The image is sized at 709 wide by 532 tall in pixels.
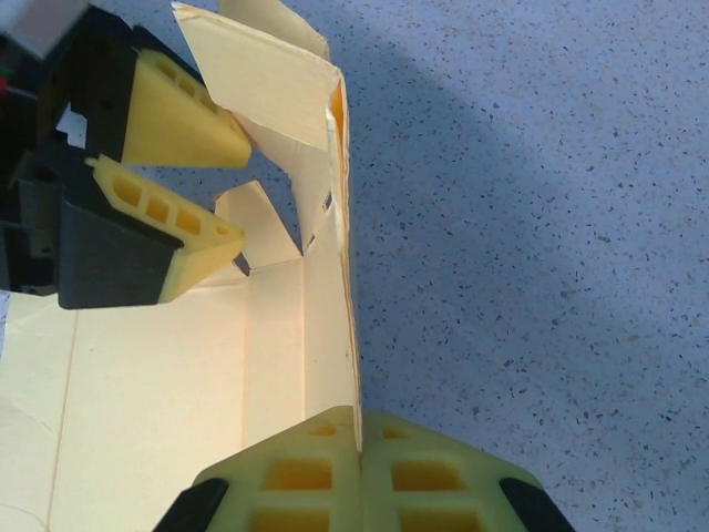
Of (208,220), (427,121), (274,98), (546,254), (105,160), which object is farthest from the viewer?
(427,121)

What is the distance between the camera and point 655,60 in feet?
0.96

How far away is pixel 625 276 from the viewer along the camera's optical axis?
0.25 meters

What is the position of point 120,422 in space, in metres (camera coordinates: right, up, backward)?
(-0.123, -0.080, -0.225)

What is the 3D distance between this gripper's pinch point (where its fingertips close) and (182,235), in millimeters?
99

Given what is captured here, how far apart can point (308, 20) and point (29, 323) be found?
0.866ft

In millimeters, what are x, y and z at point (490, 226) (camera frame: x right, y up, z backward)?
(81, 26, -261)

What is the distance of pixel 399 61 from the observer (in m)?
0.29

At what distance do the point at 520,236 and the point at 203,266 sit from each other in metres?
0.18

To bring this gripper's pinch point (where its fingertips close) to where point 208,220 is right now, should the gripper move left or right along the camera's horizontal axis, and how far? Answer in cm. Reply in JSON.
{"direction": "left", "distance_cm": 5.8}

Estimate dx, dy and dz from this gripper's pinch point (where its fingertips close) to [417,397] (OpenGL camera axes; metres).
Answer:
(0.032, -0.034, -0.141)

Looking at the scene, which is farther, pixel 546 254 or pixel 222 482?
pixel 546 254

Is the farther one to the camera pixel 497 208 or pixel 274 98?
pixel 497 208

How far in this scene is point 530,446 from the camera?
0.23 meters

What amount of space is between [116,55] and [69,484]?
0.21 meters

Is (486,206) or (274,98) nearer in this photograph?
(274,98)

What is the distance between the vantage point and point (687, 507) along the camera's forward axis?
0.22 meters

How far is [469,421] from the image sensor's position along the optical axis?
0.755 ft

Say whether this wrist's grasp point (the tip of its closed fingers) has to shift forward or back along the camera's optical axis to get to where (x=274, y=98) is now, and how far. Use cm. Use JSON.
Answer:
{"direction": "forward", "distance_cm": 1.9}

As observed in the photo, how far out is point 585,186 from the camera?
26.7 cm

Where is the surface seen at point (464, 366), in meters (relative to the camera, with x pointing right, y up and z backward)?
(0.060, -0.053, -0.238)

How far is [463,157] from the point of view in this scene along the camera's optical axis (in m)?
0.27

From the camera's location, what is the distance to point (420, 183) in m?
0.27

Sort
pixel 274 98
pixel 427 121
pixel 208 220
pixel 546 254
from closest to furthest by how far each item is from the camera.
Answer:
pixel 274 98, pixel 208 220, pixel 546 254, pixel 427 121

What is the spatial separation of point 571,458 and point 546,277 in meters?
0.10

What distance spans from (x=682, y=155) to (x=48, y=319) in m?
0.39

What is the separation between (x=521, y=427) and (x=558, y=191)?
0.14 m
